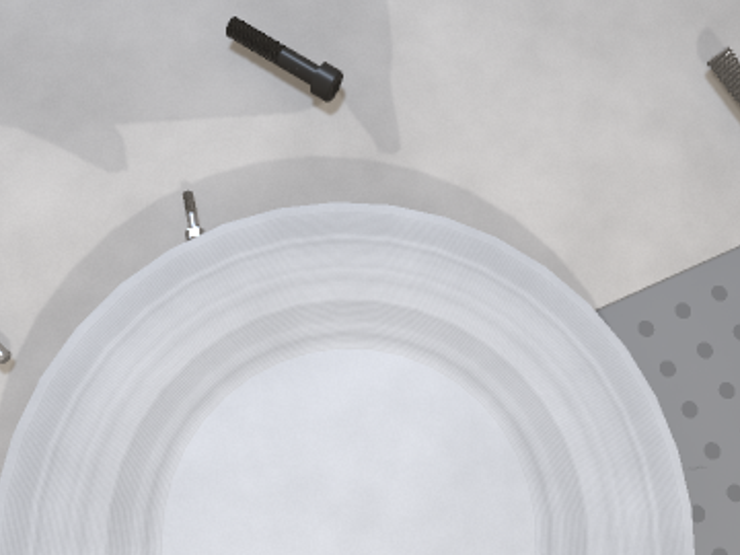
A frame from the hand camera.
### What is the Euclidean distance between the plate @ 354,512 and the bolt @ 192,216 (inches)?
~4.8 inches

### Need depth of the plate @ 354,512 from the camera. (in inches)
~8.5 inches

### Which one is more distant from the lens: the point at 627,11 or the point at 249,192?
The point at 627,11

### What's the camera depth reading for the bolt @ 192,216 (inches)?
~9.6 inches

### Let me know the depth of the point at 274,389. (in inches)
~8.9 inches

